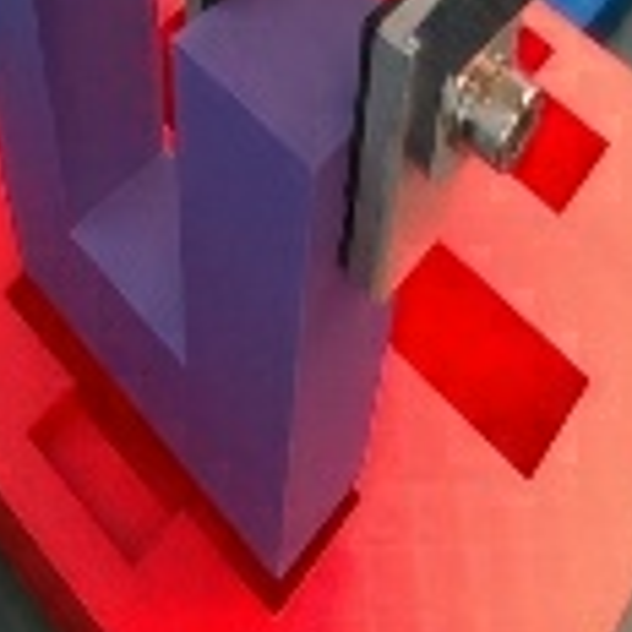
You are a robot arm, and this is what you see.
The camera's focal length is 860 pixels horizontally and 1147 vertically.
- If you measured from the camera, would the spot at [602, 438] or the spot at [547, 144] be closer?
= spot at [602, 438]
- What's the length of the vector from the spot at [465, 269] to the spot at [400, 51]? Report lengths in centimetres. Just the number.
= 15.6
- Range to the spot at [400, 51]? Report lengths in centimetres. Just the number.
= 11.0
